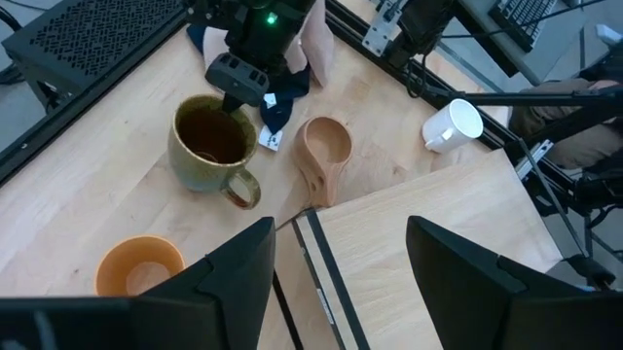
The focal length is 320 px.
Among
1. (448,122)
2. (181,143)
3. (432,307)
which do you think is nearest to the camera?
(432,307)

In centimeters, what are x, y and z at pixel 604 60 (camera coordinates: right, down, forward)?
(139.9, -56.6, 150.8)

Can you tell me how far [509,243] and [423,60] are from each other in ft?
1.46

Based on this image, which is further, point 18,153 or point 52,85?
point 52,85

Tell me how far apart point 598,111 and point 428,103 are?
30.4cm

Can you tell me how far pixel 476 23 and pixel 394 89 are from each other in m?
0.36

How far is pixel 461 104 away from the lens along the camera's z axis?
62.8 centimetres

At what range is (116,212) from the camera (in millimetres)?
401

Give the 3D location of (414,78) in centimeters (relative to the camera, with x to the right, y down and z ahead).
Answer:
(22.6, -22.6, 71.1)

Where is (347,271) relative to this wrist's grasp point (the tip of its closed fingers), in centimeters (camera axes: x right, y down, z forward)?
(2.5, 8.2, 23.0)

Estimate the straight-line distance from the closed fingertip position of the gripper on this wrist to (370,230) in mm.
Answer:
271

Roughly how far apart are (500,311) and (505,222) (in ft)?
1.59

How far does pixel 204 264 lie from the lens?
0.07m

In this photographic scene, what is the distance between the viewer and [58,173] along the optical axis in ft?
1.28

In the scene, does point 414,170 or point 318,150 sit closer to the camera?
point 318,150

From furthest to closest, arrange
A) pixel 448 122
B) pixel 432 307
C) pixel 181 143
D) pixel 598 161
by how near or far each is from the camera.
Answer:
pixel 598 161, pixel 448 122, pixel 181 143, pixel 432 307

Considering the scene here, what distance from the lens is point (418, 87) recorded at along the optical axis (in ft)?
2.33

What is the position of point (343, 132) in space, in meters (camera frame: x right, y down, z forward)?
(0.048, -0.075, 0.521)

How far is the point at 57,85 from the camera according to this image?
0.72 meters

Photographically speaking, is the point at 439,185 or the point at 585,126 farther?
the point at 585,126

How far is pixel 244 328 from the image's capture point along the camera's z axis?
74mm

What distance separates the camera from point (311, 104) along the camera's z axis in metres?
0.59

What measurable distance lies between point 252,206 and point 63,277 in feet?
0.77

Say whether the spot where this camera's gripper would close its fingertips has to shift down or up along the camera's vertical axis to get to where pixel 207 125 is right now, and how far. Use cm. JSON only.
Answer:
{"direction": "up", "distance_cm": 8.8}

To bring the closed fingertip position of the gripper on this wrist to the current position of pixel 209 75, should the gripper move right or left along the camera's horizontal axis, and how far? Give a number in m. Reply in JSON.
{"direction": "left", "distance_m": 0.105}

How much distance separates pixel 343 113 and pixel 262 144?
188 millimetres

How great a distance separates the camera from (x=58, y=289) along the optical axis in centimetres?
35.2
